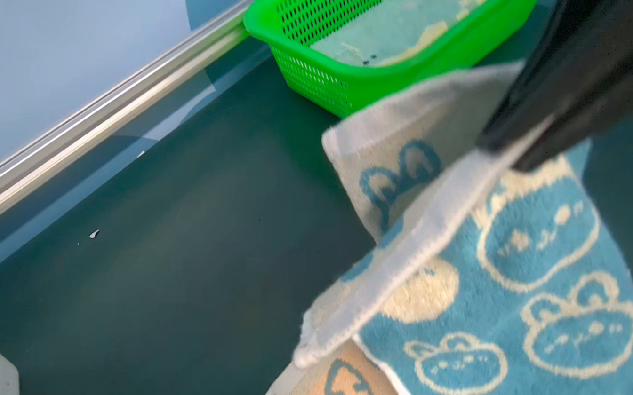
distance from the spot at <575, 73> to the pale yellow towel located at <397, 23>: 0.416 meters.
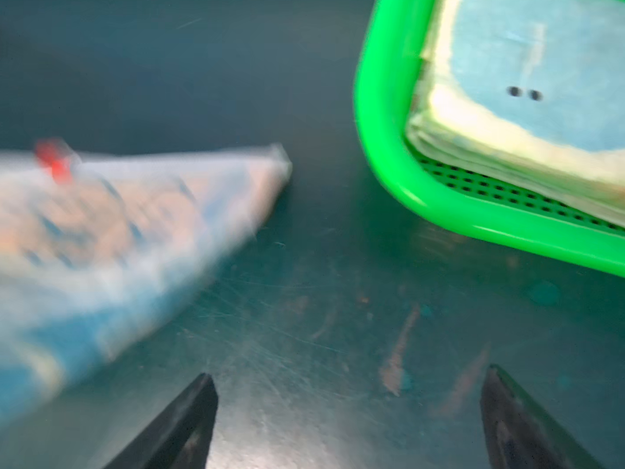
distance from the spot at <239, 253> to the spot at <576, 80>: 0.270 meters.
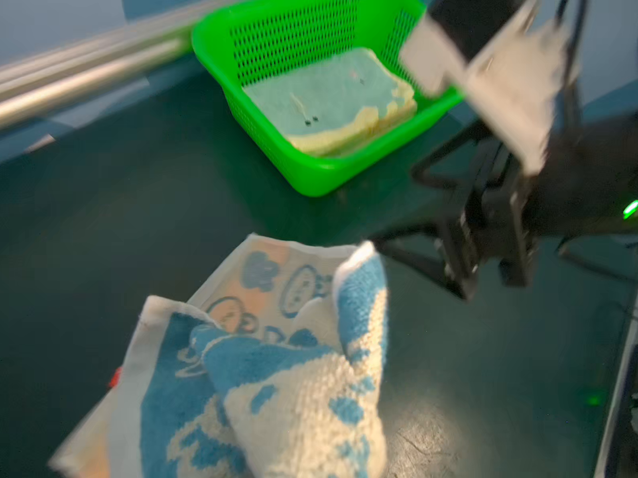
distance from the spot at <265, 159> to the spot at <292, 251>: 0.139 meters.
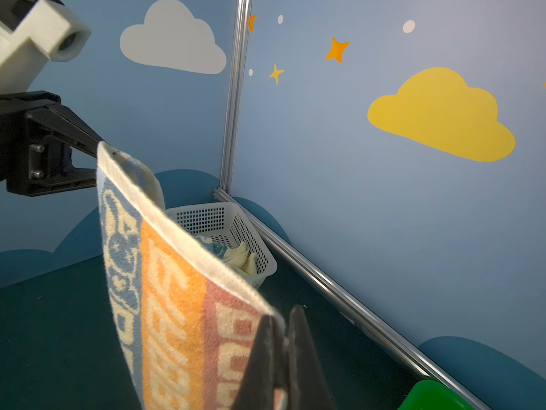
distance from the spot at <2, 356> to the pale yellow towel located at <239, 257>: 0.527 meters.
